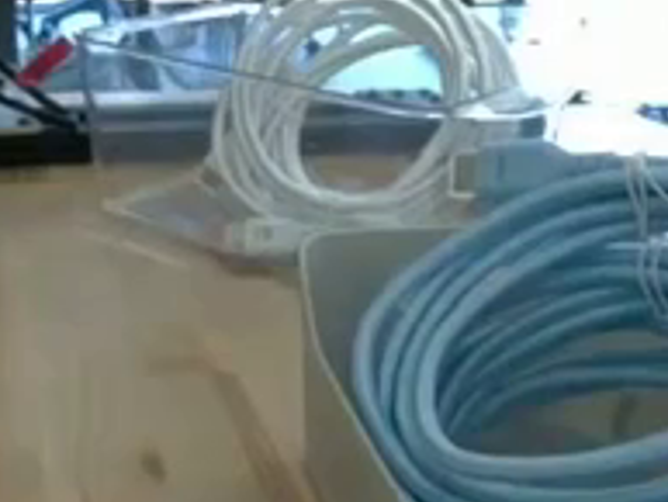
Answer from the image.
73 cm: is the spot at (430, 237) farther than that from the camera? No.
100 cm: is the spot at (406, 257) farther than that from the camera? No.
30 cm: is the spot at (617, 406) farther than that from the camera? Yes.
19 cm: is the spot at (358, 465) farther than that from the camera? Yes.
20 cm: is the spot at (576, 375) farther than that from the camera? Yes.
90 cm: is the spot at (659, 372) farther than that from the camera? No.
